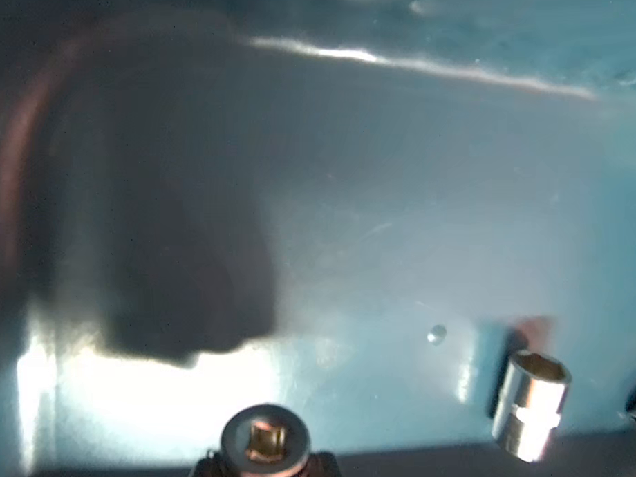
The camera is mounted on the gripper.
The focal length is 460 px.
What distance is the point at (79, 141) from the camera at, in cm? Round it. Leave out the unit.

9

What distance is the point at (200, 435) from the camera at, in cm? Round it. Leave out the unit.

12

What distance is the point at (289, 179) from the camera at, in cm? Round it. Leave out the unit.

10

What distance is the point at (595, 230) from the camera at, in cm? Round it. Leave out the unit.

14

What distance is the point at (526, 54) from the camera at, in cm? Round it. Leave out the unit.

11

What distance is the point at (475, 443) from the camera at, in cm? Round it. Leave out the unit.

16

